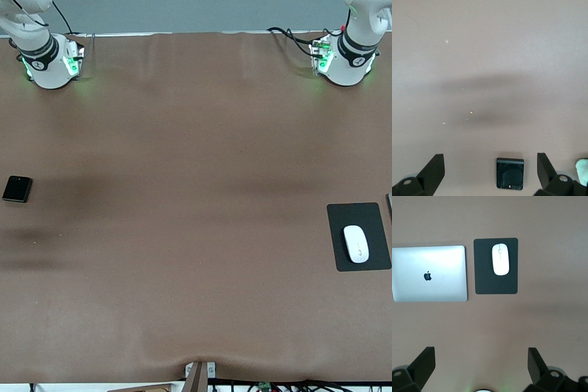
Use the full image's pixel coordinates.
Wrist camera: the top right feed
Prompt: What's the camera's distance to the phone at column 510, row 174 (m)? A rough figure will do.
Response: about 0.41 m

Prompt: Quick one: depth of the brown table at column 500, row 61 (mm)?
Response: about 365 mm

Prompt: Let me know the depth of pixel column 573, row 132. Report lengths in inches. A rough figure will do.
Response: about 14 in

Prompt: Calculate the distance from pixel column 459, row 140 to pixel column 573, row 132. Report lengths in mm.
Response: about 291 mm

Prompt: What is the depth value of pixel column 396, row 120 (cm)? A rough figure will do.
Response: about 44 cm

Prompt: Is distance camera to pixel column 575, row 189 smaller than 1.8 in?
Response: no

